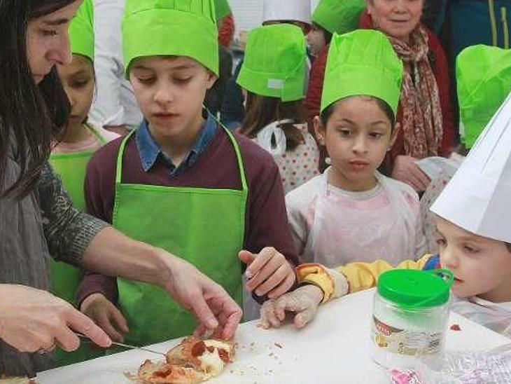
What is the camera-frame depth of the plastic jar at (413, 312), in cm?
98.3
